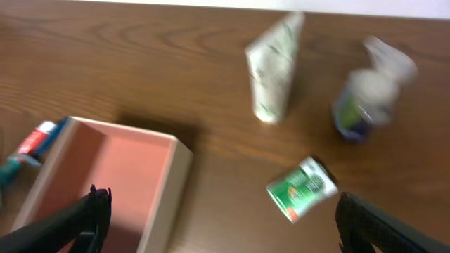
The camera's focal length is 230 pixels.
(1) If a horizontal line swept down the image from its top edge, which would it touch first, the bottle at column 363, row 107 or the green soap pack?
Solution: The bottle
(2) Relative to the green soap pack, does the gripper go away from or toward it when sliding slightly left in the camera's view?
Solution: Away from
